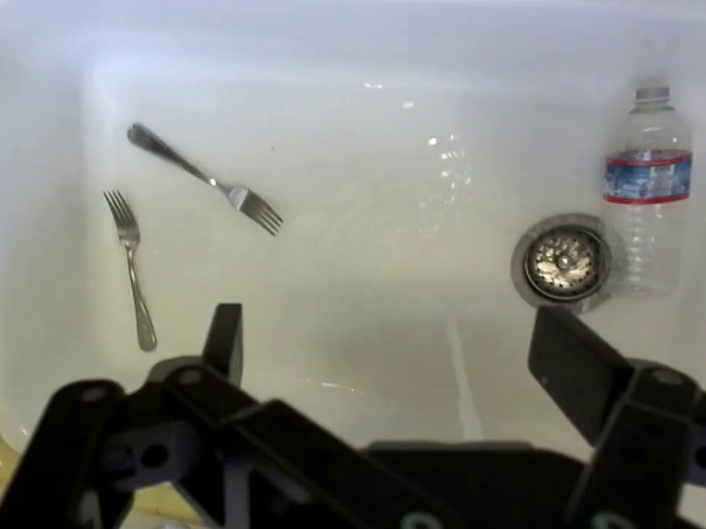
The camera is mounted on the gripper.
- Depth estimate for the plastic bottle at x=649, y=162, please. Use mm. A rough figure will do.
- Approximately 484 millimetres.
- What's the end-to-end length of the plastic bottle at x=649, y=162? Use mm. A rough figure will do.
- Approximately 200 millimetres.
